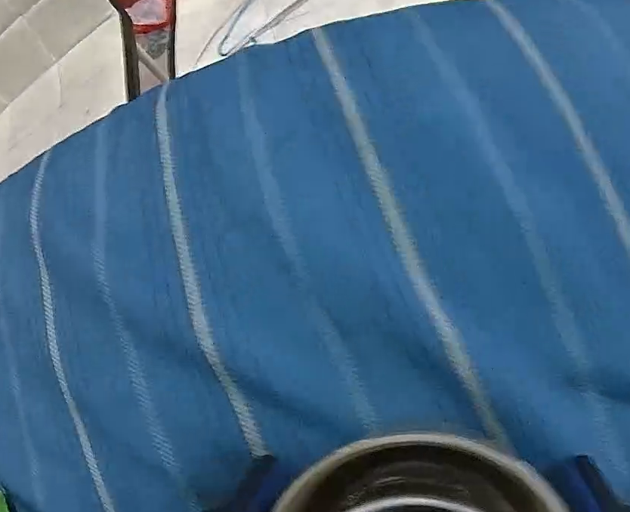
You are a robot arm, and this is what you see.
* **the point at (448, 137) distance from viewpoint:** 0.141 m
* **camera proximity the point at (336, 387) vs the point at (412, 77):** The point at (336, 387)
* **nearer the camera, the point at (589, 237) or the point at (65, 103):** The point at (589, 237)
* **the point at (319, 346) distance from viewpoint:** 0.134 m
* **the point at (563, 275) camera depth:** 0.121 m
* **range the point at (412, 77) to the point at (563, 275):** 0.083 m
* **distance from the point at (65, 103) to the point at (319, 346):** 0.737 m
